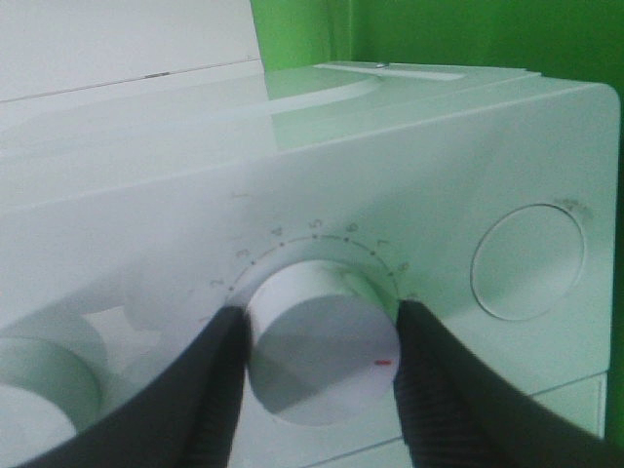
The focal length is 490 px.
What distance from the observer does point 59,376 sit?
0.352ft

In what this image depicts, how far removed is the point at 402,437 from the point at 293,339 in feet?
0.095

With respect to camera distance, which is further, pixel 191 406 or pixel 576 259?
pixel 576 259

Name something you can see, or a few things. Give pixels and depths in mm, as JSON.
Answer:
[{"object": "round flat button", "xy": [526, 262], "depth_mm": 131}]

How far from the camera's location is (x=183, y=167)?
10.8cm

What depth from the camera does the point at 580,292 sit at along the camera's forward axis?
0.454ft

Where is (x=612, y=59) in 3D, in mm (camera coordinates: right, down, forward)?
(87, -46, 143)

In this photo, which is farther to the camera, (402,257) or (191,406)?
(402,257)

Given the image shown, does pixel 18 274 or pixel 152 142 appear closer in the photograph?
pixel 18 274

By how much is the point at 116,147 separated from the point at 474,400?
119 mm

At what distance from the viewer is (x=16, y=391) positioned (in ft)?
0.333

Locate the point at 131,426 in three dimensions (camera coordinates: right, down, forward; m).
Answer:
(-0.025, 0.029, 0.068)

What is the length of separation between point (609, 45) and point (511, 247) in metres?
0.069

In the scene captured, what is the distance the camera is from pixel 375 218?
11.6cm

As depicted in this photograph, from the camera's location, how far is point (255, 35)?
0.739 metres

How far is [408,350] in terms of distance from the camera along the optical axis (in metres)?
0.102

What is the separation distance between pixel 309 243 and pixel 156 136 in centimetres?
6.9

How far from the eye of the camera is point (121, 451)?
61mm
